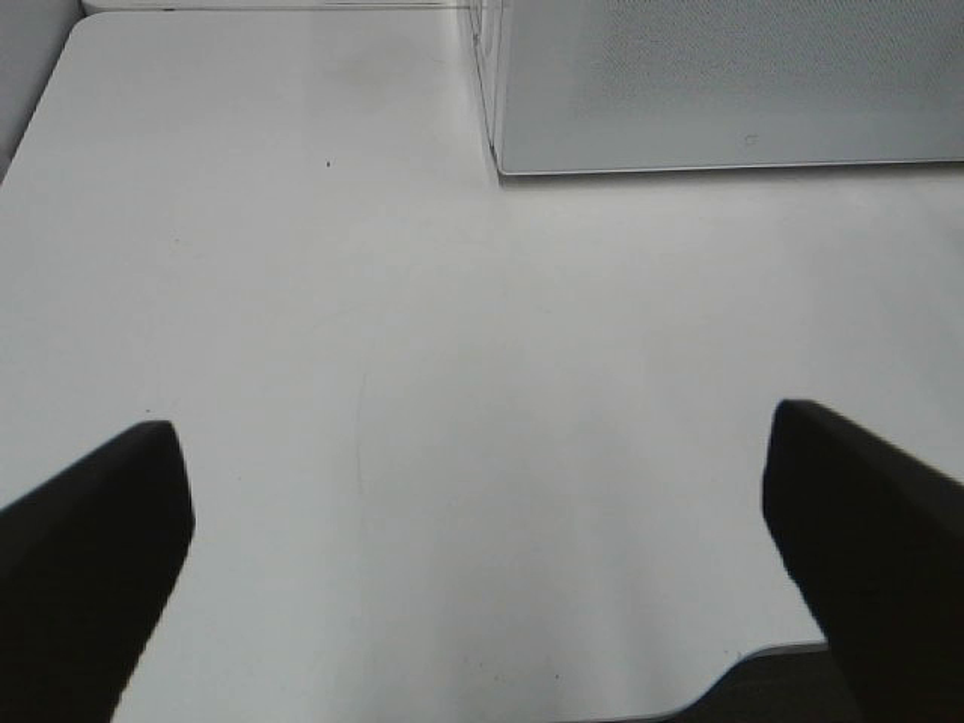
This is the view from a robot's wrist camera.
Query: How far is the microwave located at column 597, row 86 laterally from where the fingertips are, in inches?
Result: Should be 3.4 inches right.
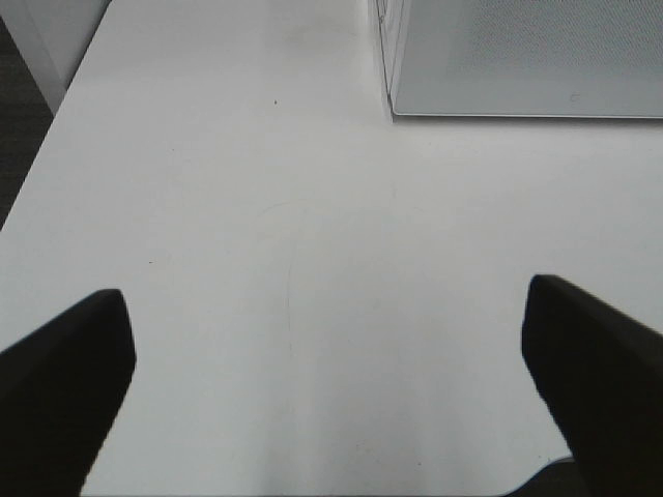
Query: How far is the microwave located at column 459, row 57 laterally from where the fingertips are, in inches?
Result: Should be 4.9 inches right.
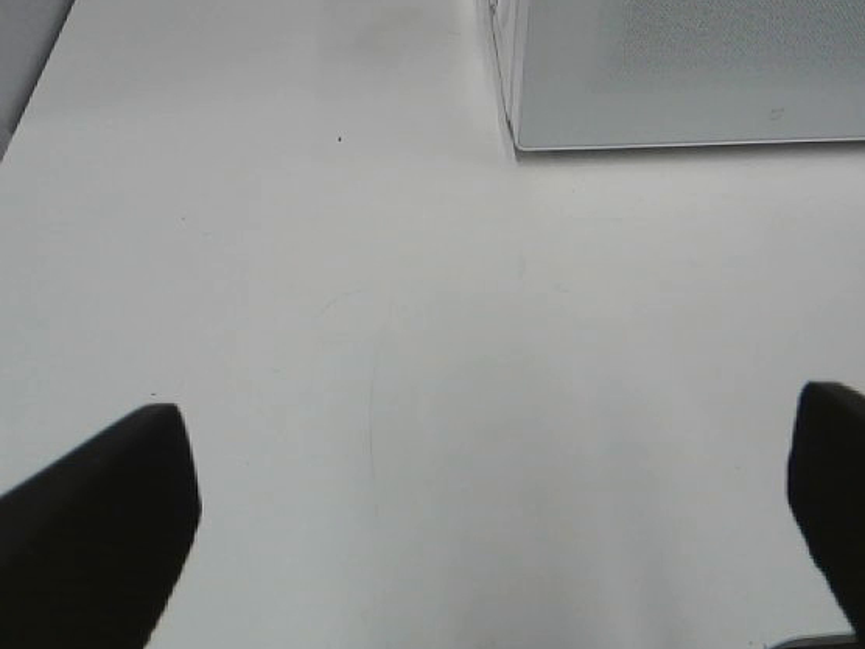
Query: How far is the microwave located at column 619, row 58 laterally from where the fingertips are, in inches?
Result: Should be 3.4 inches right.
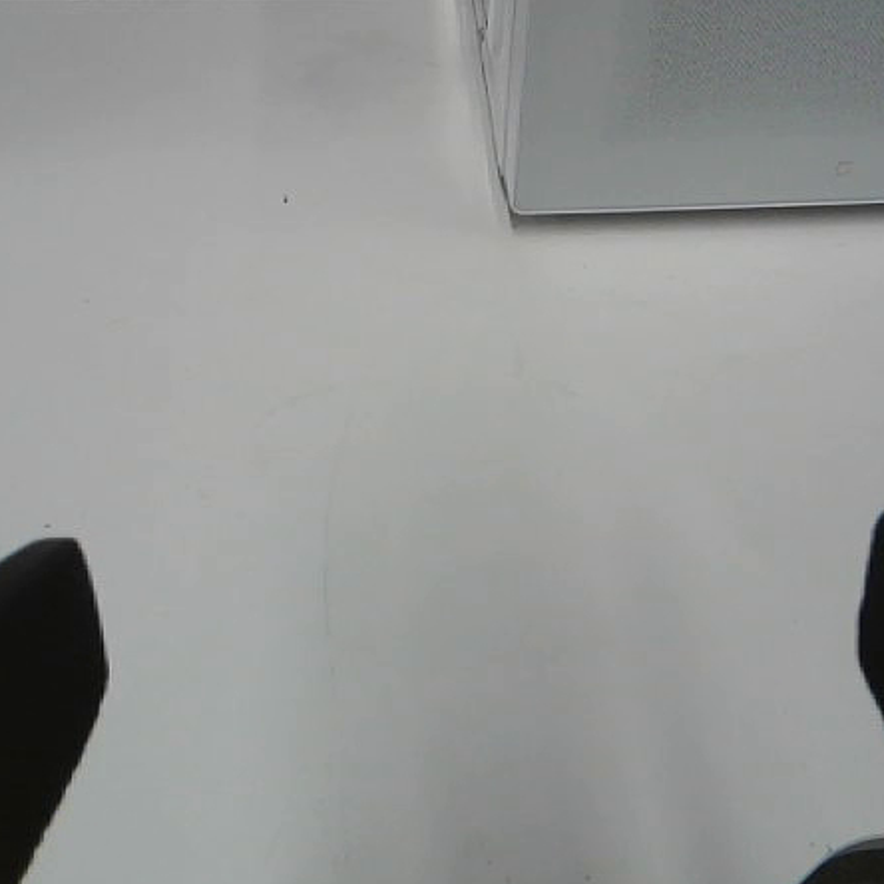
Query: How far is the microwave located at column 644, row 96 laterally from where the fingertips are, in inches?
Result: Should be 3.4 inches right.
